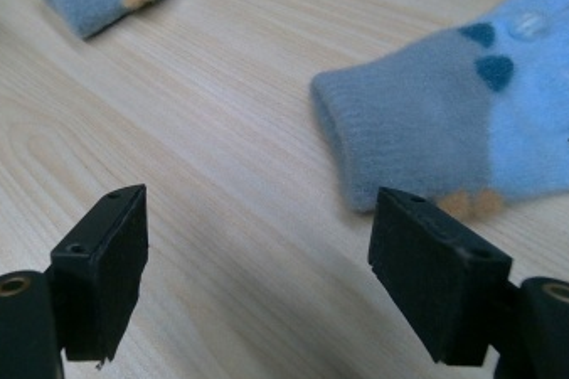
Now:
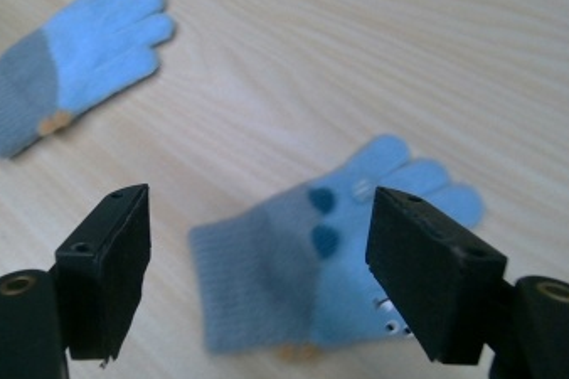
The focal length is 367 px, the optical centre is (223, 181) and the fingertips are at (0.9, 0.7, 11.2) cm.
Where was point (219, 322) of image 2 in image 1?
[371, 162]
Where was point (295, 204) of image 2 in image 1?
[444, 45]
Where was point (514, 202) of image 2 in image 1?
out of view
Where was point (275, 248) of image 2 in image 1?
[428, 84]
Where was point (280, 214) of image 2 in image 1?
[426, 54]
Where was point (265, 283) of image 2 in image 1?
[421, 122]
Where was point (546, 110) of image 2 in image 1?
out of view
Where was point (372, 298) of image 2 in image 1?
[566, 139]
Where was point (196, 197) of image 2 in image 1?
[308, 61]
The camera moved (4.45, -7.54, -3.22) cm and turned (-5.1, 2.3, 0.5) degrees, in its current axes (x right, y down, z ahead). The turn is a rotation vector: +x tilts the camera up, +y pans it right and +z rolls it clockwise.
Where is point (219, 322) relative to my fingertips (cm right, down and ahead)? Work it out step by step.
In image 1: (371, 162)
Lens distortion: small
With the camera's turn undone = (371, 162) rotated by (5.1, -2.3, -0.5) degrees = (355, 128)
Disparity in y = 128 - 322 = -194 px
Pixels from centre = 128 - 181 = -53 px
Depth = (focal length * move down - pixels from centre * move ahead) / disparity = (367 * (-7.54) - (-53) * (-3.22)) / (-194) = (-2767.18 - 170.66) / (-194) = -2937.84 / (-194) = 15.1 cm
Right of the camera = (x - centre x) * depth / focal length = (219 - 223) * 15.1 / 367 = -0.2 cm
Down from the camera = (y - centre y) * depth / focal length = (322 - 181) * 15.1 / 367 = 5.8 cm
From the fingertips = (right, down, depth) - fingertips = (-0.2, 5.8, 15.1) - (0.9, 0.7, 11.2) = (-1.1, 5.1, 3.9) cm
If I closed now, would that point be between the fingertips? no
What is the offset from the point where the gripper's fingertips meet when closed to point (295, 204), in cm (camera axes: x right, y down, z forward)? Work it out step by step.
In image 1: (444, 45)
Lens distortion: small
With the camera's turn undone = (444, 45) rotated by (5.1, -2.3, -0.5) degrees = (431, 8)
Disparity in y = 8 - 204 = -196 px
Pixels from centre = 8 - 181 = -173 px
Depth = (focal length * move down - pixels from centre * move ahead) / disparity = (367 * (-7.54) - (-173) * (-3.22)) / (-196) = (-2767.18 - 557.06) / (-196) = -3324.24 / (-196) = 17.0 cm
Right of the camera = (x - centre x) * depth / focal length = (295 - 223) * 17.0 / 367 = 3.3 cm
Down from the camera = (y - centre y) * depth / focal length = (204 - 181) * 17.0 / 367 = 1.1 cm
From the fingertips = (right, down, depth) - fingertips = (3.3, 1.1, 17.0) - (0.9, 0.7, 11.2) = (2.4, 0.4, 5.8) cm
If I closed now, would that point be between the fingertips? no
